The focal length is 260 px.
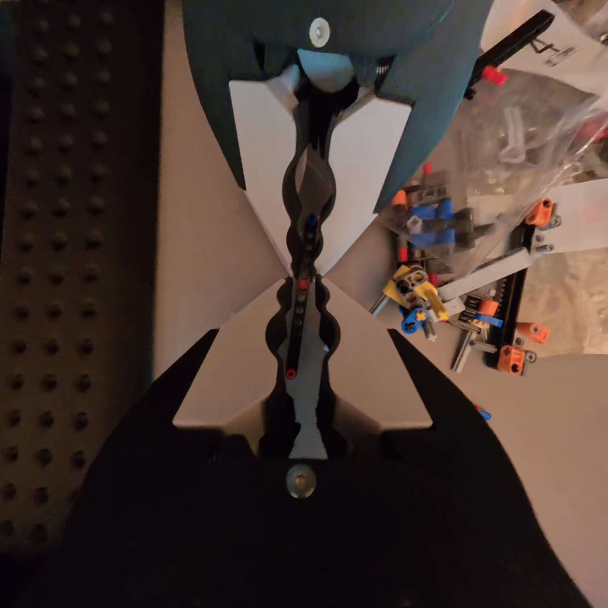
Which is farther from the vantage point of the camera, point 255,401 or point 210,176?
point 210,176

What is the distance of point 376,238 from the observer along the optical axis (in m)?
0.172

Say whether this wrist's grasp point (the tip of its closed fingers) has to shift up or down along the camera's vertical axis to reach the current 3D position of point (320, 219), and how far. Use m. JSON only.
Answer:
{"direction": "up", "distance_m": 0.026}

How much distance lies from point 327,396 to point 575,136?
0.641 ft

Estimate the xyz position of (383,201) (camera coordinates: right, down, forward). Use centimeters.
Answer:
(3.4, -4.4, 10.9)

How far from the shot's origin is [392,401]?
0.226ft

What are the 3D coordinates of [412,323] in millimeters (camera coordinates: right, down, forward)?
(56, 10, 132)

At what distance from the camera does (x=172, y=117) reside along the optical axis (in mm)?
188

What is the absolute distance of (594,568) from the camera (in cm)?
14.8

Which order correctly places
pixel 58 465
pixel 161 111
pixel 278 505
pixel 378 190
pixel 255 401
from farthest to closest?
pixel 161 111 → pixel 58 465 → pixel 378 190 → pixel 255 401 → pixel 278 505

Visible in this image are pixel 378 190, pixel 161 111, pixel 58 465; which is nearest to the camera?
pixel 378 190

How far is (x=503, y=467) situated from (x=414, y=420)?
0.75 inches

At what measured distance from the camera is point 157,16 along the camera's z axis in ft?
0.615

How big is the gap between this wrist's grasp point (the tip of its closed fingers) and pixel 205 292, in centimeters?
7.3

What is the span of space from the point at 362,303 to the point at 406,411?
108 millimetres

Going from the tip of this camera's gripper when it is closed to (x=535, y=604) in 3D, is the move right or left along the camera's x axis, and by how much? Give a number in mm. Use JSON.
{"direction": "right", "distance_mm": 33}

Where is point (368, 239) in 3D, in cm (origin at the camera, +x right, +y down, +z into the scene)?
(4.3, -4.3, 17.3)

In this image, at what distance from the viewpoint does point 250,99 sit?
92 mm

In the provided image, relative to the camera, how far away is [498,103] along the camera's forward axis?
169 mm

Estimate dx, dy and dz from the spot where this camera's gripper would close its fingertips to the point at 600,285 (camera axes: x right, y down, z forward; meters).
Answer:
(0.183, 0.004, 0.005)

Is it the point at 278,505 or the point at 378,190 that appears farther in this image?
the point at 378,190

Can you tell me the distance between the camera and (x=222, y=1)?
7.4 centimetres

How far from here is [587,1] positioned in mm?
141

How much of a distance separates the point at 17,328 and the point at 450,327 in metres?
0.274

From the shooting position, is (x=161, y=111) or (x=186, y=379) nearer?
(x=186, y=379)

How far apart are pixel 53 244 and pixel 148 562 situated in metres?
0.198

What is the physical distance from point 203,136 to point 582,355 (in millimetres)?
291
